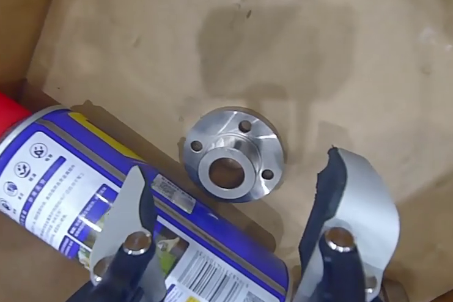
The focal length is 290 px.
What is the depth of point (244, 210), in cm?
18.0
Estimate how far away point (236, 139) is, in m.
0.15
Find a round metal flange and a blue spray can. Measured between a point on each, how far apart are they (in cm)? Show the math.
Round metal flange: pixel (232, 154), depth ≈ 14.6 cm
Blue spray can: pixel (88, 181), depth ≈ 13.2 cm
Gap across the image ≈ 6.6 cm
Depth gap = 14.6 - 13.2 = 1.4 cm
Distance = sqrt(gap across the image^2 + depth gap^2) = sqrt(6.6^2 + 1.4^2) = 6.7 cm
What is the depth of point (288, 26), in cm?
13.1
